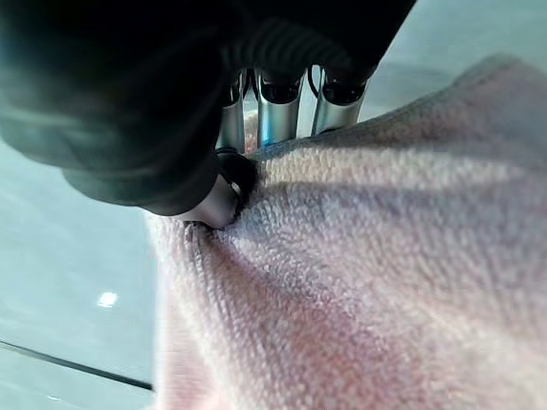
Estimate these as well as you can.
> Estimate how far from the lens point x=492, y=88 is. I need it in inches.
Around 6.5 inches
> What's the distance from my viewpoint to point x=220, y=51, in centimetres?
Around 6.5 centimetres
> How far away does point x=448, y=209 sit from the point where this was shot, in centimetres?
Around 11.9 centimetres
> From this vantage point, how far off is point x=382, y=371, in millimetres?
Around 109 millimetres
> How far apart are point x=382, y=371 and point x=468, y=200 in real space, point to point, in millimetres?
Around 72 millimetres
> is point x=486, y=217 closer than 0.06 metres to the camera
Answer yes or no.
No
